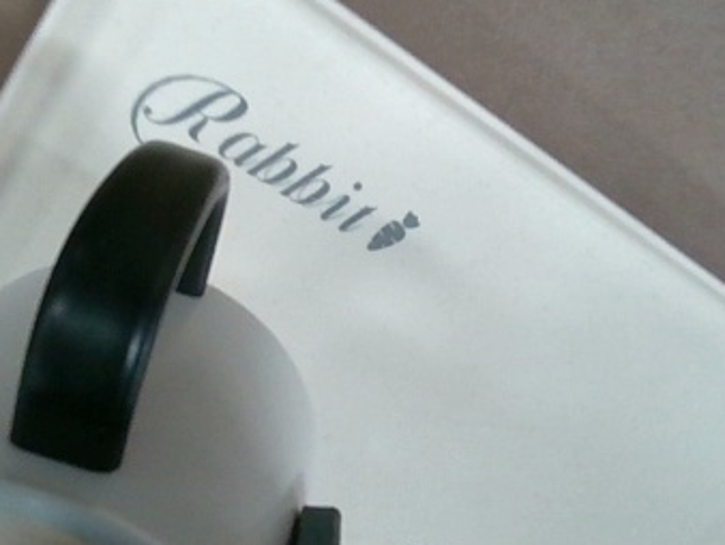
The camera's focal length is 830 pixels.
Question: Which half of the photo could you skip when looking for the black loop handle, right or left?
Answer: right

Question: Does a leftward nudge carry the black loop handle away from the centre or toward the centre of the image?
Answer: away from the centre

